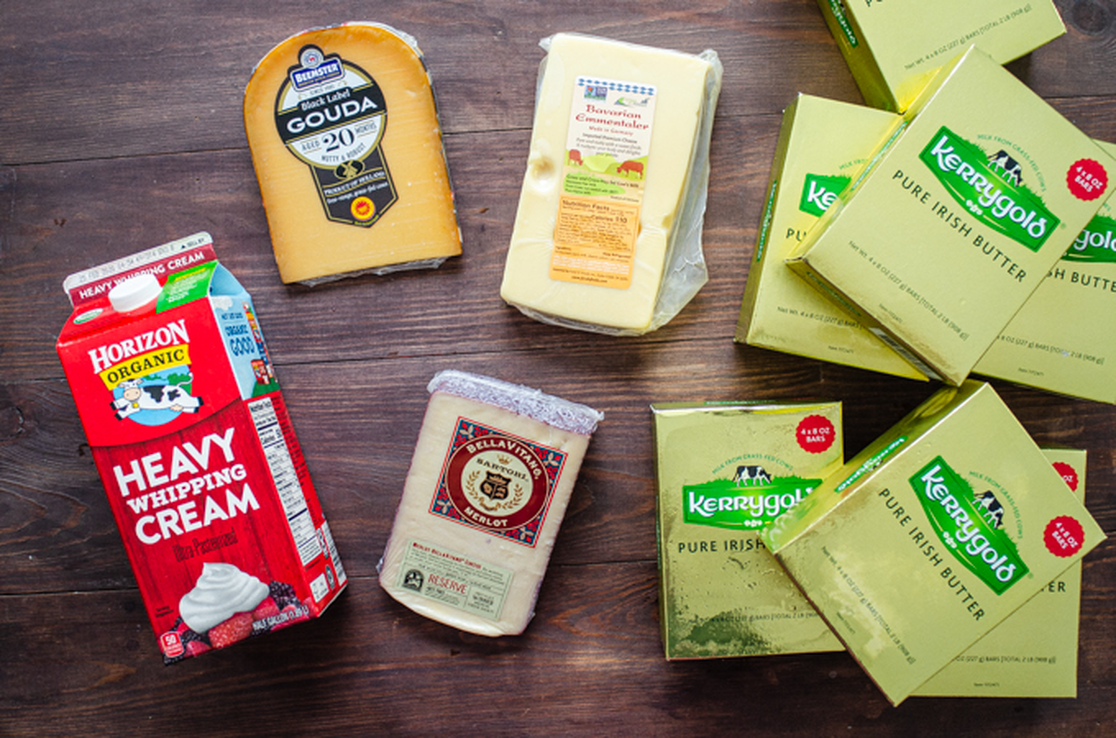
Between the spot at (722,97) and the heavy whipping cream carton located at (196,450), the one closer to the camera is the heavy whipping cream carton located at (196,450).
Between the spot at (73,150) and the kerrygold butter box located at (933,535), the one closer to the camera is the kerrygold butter box located at (933,535).
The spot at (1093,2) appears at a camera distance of 0.471 m.
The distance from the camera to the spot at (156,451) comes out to 0.411 m.
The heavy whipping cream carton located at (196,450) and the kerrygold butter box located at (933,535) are 0.408 m apart.
